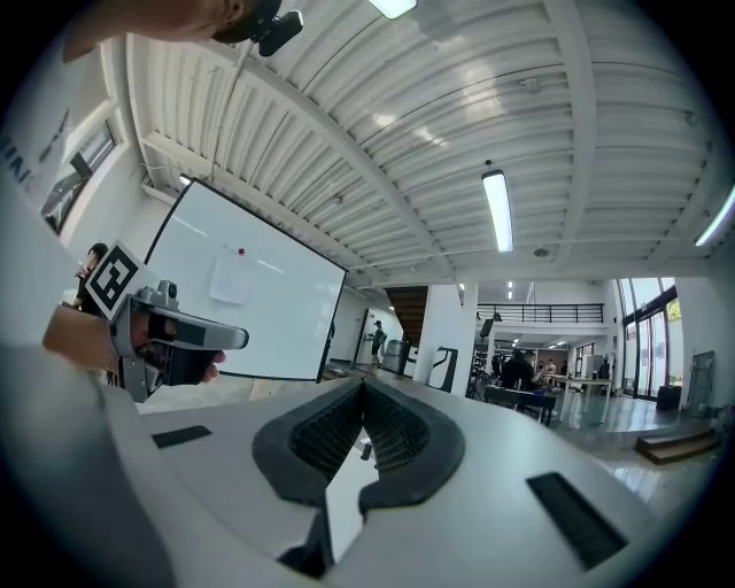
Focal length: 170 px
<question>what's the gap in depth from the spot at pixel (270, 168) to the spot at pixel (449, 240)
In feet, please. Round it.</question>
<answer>2 feet.</answer>
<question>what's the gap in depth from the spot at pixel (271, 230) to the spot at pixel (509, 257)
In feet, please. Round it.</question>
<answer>5 feet.</answer>
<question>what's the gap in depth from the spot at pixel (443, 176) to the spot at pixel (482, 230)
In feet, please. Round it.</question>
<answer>2 feet.</answer>
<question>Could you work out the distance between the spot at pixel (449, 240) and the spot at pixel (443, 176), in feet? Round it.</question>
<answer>4 feet.</answer>
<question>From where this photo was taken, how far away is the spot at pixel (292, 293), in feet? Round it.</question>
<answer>4 feet.</answer>
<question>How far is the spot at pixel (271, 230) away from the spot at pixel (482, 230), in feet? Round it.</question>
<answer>8 feet.</answer>
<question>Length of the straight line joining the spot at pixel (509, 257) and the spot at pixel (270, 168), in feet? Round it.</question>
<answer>13 feet.</answer>
